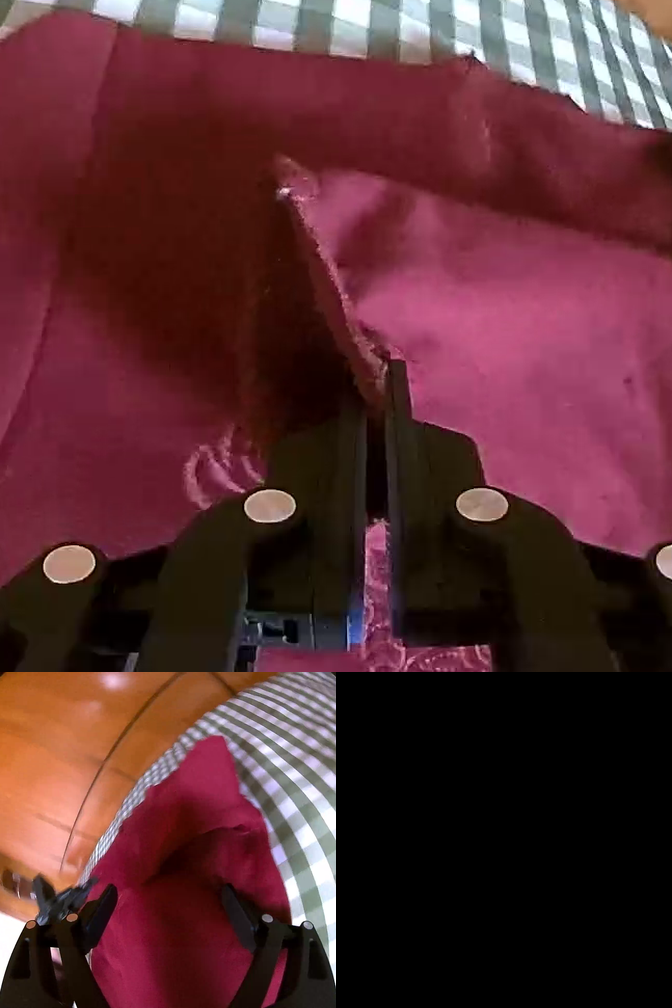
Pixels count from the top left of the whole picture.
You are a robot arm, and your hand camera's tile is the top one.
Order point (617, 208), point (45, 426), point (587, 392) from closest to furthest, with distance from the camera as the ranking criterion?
1. point (45, 426)
2. point (587, 392)
3. point (617, 208)

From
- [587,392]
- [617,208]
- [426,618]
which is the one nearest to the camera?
[426,618]

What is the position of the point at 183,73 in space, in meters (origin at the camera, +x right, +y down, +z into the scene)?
(-0.045, -0.074, 0.170)

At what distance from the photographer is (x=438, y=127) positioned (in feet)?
0.682

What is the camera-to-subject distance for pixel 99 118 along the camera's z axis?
154 millimetres

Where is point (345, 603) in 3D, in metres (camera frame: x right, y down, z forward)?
(0.001, 0.032, 0.073)

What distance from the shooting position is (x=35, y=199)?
14.4cm

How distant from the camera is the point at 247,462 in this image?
0.144 m

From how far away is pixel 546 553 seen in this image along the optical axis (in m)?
0.073

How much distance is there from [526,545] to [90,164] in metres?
0.134

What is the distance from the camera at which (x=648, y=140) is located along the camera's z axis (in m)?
0.269

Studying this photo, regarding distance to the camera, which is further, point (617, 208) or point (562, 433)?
point (617, 208)

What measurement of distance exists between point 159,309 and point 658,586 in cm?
12.0

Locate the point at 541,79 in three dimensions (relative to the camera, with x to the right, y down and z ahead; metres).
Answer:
(0.094, -0.115, 0.264)

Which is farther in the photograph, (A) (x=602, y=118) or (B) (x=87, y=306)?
(A) (x=602, y=118)

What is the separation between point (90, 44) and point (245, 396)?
0.344 feet

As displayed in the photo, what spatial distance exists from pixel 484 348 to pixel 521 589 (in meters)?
0.118

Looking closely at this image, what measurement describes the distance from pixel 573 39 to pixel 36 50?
0.846ft

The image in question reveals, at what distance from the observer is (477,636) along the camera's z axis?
0.238 feet

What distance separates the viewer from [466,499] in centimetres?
8.5

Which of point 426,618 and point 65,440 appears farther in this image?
point 65,440

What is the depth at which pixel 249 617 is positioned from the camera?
0.073 metres

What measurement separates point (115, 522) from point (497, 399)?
10.8 cm
